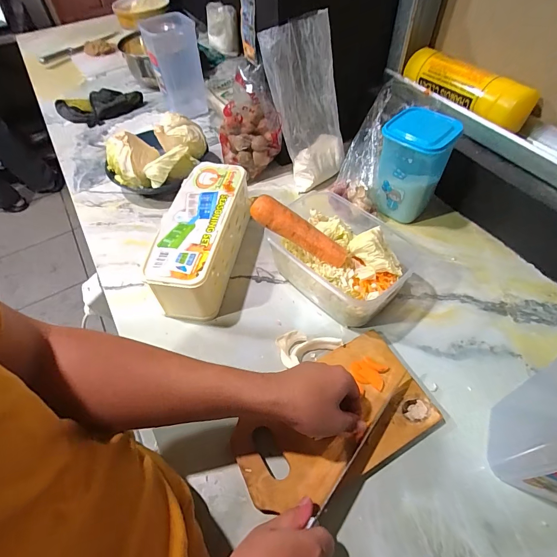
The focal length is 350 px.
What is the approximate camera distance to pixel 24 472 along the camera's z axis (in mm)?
197

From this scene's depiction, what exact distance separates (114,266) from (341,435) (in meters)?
0.436

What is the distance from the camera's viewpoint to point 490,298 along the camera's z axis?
512 millimetres

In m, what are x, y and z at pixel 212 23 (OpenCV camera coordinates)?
(-0.186, -0.716, 0.985)

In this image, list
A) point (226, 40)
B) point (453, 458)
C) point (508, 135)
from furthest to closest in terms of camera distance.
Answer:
point (226, 40), point (508, 135), point (453, 458)

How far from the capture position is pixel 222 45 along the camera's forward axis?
40.58 inches

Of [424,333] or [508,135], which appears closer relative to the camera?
[424,333]

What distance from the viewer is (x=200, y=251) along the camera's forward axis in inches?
18.70

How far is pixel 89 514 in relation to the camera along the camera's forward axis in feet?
0.743

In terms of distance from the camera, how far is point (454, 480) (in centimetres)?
37.8

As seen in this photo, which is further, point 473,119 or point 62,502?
point 473,119

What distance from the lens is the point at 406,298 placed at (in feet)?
1.702

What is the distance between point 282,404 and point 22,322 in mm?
240

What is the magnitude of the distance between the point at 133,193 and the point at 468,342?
24.77 inches

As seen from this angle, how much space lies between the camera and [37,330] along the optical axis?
12.18 inches

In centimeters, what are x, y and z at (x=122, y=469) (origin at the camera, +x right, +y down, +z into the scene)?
(-12.7, 15.5, 28.5)

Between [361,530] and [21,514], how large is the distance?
310 millimetres

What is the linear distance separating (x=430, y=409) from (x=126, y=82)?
1.081m

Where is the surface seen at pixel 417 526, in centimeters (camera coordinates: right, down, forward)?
(14.1, 25.2, 35.5)

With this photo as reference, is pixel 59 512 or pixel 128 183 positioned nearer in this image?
pixel 59 512

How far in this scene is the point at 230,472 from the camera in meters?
0.393

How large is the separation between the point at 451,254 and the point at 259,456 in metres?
0.420

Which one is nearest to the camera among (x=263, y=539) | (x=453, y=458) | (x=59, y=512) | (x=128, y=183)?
(x=59, y=512)
